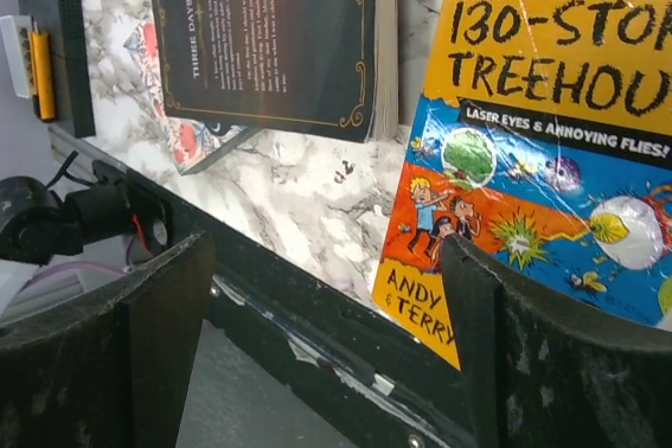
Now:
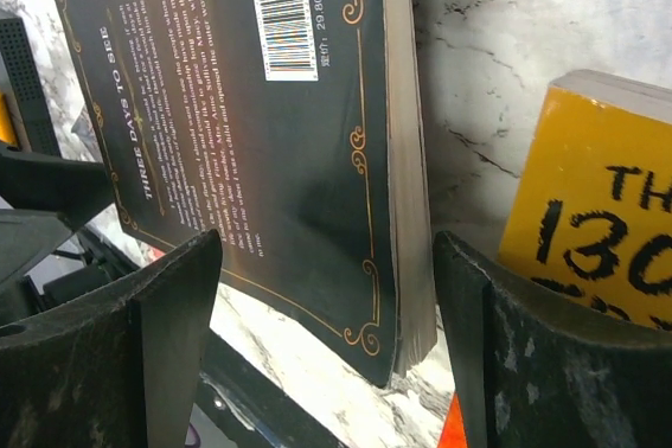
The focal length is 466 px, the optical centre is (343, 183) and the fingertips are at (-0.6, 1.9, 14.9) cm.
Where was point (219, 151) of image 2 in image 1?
[264, 18]
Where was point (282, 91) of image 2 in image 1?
out of view
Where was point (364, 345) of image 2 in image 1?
[352, 122]
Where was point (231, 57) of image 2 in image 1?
out of view
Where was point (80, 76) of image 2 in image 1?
out of view
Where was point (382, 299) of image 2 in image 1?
[367, 86]
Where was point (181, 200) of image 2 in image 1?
[225, 69]
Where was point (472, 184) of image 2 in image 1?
[423, 28]
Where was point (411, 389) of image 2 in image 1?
[377, 203]
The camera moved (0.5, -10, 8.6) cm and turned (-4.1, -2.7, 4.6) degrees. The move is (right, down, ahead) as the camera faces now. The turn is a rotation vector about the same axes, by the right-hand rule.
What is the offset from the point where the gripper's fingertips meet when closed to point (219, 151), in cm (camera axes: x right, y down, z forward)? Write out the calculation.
In image 1: (264, 18)
Lens distortion: small
Without the rotation = (264, 18) rotated by (4.1, 2.7, -4.6) degrees = (270, -13)
Disparity in y = -13 − 151 = -164 px
Pixels from centre = -13 − 183 = -196 px
Depth = (focal length × move down − pixels from centre × move ahead) / disparity = (466 × (-10) − (-196) × 8.6) / (-164) = (-4660 − (-1685.6)) / (-164) = -2974.4 / (-164) = 18.1 cm
Right of the camera = (x − centre x) × depth / focal length = (219 − 343) × 18.1 / 466 = -4.8 cm
Down from the camera = (y − centre y) × depth / focal length = (151 − 183) × 18.1 / 466 = -1.2 cm
From the fingertips = (right, down, depth) − fingertips = (-4.8, -1.2, 18.1) − (-0.6, 1.9, 14.9) = (-4.2, -3.1, 3.2) cm
Between the fingers? no
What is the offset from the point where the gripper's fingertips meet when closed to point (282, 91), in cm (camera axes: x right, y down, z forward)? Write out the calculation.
In image 1: out of view, so can't triangulate
Depth ≈ 14.3 cm
Right of the camera = (x − centre x) × depth / focal length = (282 − 343) × 14.3 / 466 = -1.9 cm
Down from the camera = (y − centre y) × depth / focal length = (91 − 183) × 14.3 / 466 = -2.8 cm
From the fingertips = (right, down, depth) − fingertips = (-1.9, -2.8, 14.3) − (-0.6, 1.9, 14.9) = (-1.3, -4.7, -0.6) cm
Between the fingers? no
